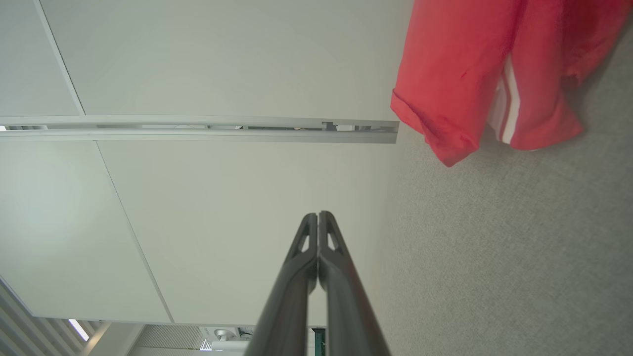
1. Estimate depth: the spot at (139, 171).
0.82 metres
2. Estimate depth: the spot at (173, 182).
0.85 metres
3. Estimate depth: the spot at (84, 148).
0.78 metres
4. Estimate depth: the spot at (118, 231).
0.92 metres
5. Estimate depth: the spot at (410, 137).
0.38 metres
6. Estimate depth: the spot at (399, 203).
0.41 metres
